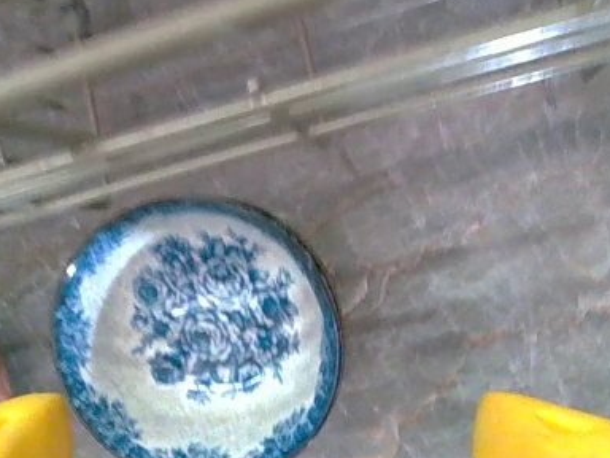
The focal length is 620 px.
**Question:** Is my hand nearer to the round blue-and-white rose-patterned ceramic bowl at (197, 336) or to the dish rack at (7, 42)? Reply in plain English.
**Answer:** Closer one's the round blue-and-white rose-patterned ceramic bowl.

